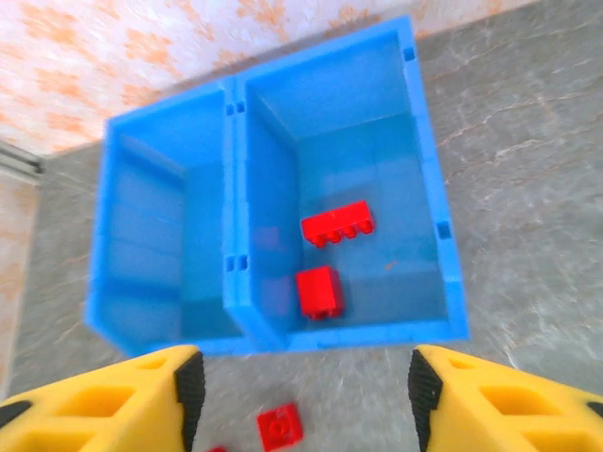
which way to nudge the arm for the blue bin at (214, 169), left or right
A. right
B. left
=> B. left
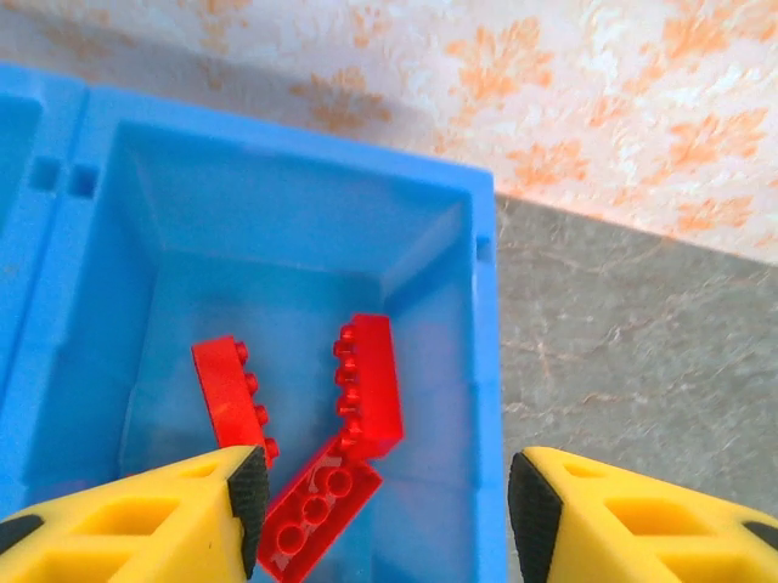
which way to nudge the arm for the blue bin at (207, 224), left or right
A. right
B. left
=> B. left
